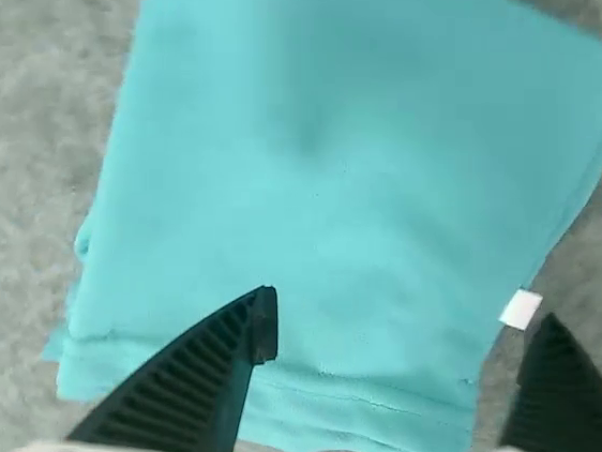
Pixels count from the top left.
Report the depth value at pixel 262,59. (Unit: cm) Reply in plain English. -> Pixel 262,59 has a depth from the camera of 15.7 cm.
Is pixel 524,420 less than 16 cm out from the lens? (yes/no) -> yes
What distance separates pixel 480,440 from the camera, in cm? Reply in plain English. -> In this image, the depth of pixel 480,440 is roughly 19.4 cm.
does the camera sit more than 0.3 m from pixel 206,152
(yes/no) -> no
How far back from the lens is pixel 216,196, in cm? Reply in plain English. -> Relative to the camera, pixel 216,196 sits at a depth of 17.2 cm.
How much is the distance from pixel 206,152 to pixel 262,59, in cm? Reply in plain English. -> A straight line from pixel 206,152 to pixel 262,59 would be 3.7 cm long.
